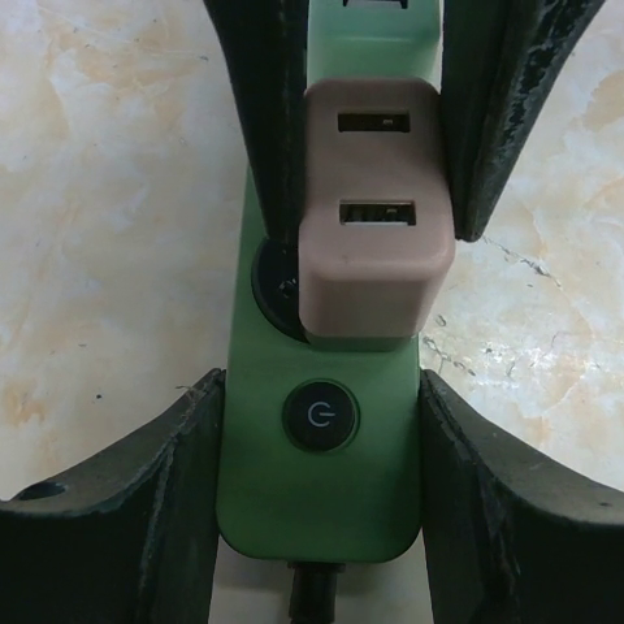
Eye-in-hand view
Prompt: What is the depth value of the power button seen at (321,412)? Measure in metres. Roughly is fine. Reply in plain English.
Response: The power button seen at (321,412) appears at a camera distance of 0.12 m.

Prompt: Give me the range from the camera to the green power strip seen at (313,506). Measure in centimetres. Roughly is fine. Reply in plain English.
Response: From the viewpoint of this photo, the green power strip seen at (313,506) is 12 cm away.

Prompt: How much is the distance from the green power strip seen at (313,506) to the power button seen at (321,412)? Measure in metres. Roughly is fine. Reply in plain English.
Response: Measured point to point, the green power strip seen at (313,506) and the power button seen at (321,412) are 0.02 m apart.

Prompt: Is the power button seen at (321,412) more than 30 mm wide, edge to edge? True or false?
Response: false

